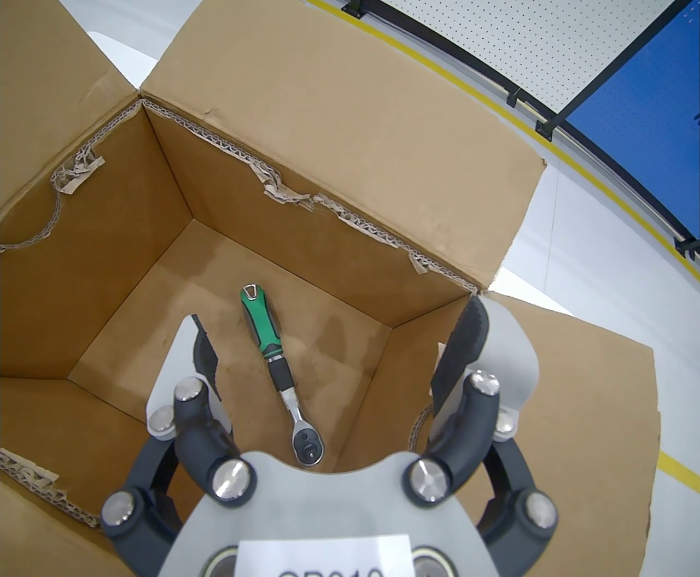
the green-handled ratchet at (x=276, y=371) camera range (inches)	11
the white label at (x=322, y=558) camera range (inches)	2
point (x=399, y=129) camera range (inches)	7
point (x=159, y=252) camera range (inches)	11
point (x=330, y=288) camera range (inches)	12
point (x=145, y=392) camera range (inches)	10
